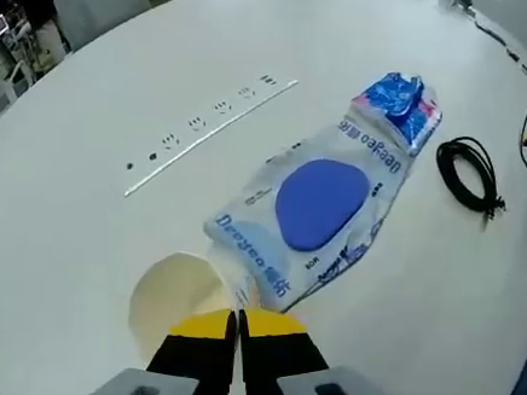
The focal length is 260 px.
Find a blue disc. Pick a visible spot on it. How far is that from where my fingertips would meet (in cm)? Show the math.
Where the fingertips would meet: at (233, 295), depth ≈ 12.4 cm
Blue disc: at (317, 199), depth ≈ 23.7 cm
Ahead = object depth - fingertip depth = 23.7 - 12.4 = 11.3 cm
Right of the fingertips ≈ 7.9 cm
Down from the fingertips ≈ -4.8 cm
Straight-line distance = √(ahead² + right² + down²) = √(11.3² + 7.9² + (-4.8)²) = 14.6 cm
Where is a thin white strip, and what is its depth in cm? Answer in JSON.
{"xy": [293, 83], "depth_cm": 33.9}
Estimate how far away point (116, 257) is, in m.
0.249
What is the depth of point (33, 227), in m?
0.283
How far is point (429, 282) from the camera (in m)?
0.193
